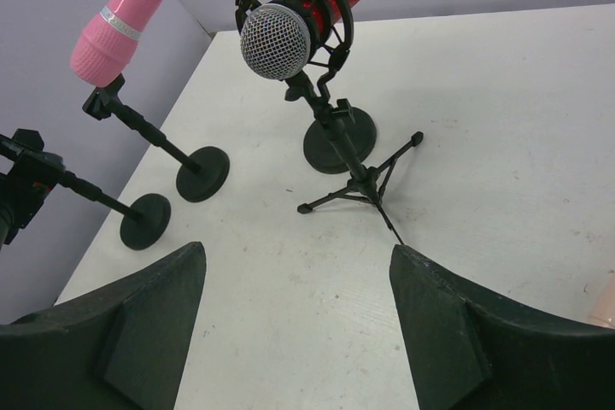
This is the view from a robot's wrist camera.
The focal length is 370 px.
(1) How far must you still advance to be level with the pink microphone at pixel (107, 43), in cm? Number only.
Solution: 24.5
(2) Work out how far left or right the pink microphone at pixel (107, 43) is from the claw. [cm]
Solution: 17.6 left
